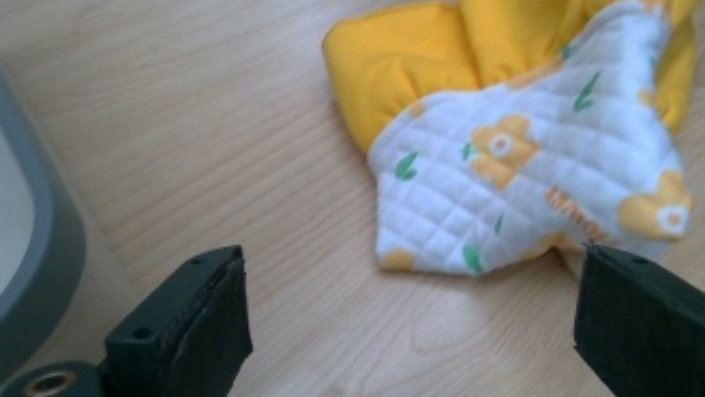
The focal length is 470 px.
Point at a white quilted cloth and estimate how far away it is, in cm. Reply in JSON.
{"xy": [523, 170], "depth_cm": 18.0}
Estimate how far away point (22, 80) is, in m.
0.27
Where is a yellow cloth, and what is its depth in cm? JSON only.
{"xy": [416, 50], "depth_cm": 22.7}
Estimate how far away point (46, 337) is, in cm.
10.6
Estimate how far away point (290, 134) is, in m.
0.24
